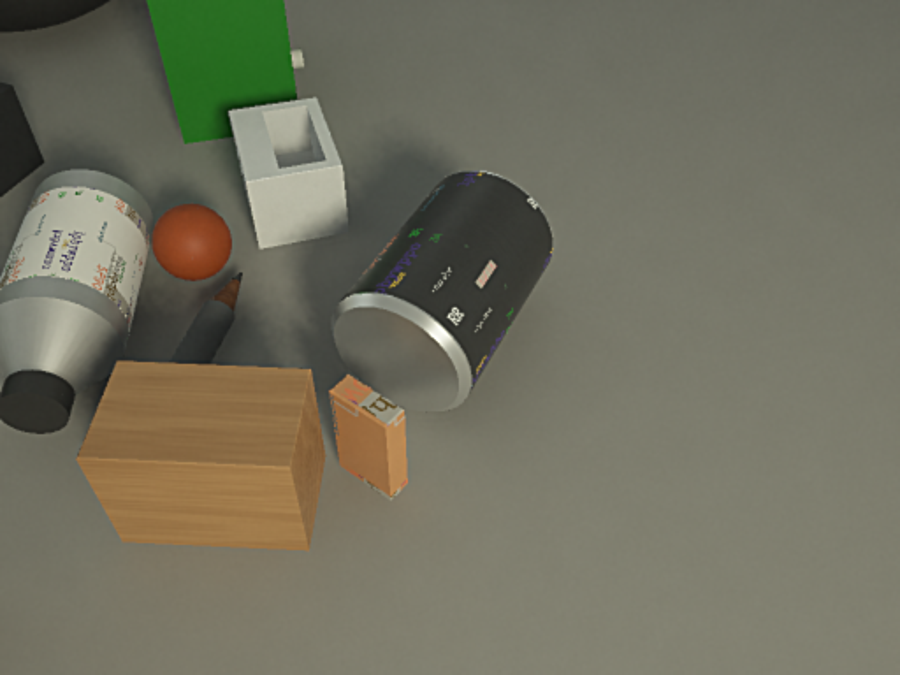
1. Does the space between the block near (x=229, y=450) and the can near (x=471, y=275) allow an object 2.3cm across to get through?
yep
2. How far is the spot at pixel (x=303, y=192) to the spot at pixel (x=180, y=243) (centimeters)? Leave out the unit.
7.5
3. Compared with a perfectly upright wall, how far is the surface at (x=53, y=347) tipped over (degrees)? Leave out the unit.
47
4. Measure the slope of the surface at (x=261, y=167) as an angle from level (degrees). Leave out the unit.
0
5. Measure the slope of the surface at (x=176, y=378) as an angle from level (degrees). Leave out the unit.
0
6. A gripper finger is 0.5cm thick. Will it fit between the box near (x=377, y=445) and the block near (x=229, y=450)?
yep
